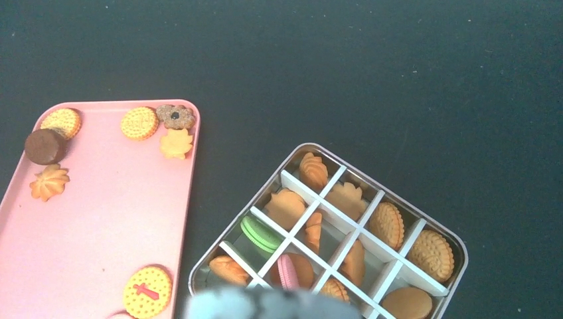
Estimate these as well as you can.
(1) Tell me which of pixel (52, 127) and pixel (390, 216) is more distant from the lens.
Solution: Pixel (52, 127).
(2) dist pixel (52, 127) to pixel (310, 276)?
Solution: 0.370 m.
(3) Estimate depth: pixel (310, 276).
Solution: 0.252 m.
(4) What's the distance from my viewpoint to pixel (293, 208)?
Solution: 0.285 m.
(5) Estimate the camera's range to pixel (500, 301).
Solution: 0.272 m.
